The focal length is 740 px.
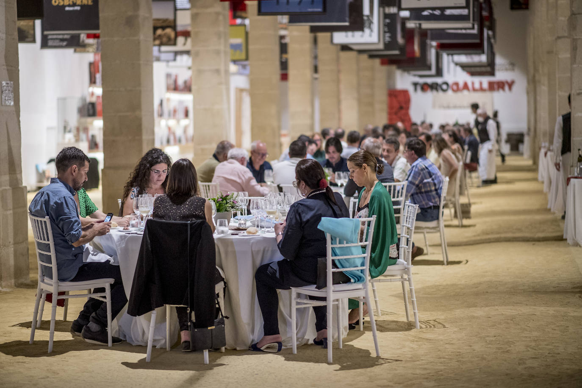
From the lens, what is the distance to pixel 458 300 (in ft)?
21.4

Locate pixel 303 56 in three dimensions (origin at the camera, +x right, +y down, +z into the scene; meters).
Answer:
(0.31, -3.53, 19.17)

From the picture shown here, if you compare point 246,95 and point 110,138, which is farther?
point 246,95

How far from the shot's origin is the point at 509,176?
71.6ft

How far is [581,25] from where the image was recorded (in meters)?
9.09

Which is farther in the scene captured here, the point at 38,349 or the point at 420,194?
the point at 420,194

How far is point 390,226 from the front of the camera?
17.1 feet

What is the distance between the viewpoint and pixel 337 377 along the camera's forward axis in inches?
173

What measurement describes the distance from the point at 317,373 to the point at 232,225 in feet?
4.33

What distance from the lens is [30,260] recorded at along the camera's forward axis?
8992mm

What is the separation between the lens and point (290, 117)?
19203 millimetres

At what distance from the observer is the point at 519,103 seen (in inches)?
1446

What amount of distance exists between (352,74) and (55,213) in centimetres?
2136

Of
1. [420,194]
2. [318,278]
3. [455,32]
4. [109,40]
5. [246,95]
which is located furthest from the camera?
[246,95]

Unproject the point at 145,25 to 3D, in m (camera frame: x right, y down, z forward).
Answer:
(-2.00, -2.31, 10.19)

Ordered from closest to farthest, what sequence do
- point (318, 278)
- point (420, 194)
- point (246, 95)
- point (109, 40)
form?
1. point (318, 278)
2. point (420, 194)
3. point (109, 40)
4. point (246, 95)

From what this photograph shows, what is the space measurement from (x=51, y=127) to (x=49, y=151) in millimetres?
589

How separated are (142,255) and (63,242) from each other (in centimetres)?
76

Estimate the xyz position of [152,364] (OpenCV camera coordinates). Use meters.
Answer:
(-0.87, 1.08, 4.70)

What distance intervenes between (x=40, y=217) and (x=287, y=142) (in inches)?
1061

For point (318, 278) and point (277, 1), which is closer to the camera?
point (318, 278)

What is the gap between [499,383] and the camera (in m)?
4.21

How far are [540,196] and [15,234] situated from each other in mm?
11431
